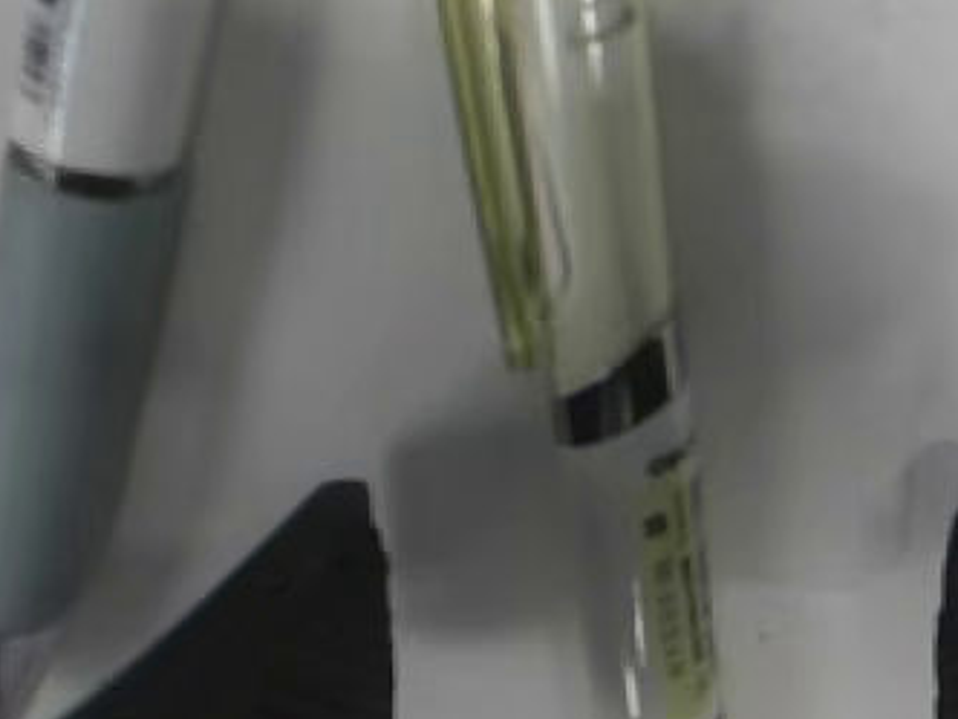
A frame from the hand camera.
Prompt: If the gripper were to line up with the blue pen at (x=90, y=163), would it shift left or right?
Response: left

Prompt: how much the gripper must go left-right, up-down and front-back for touching the yellow pen at (x=610, y=451) (cm)?
Response: left by 0.4, up by 1.3 and back by 0.9

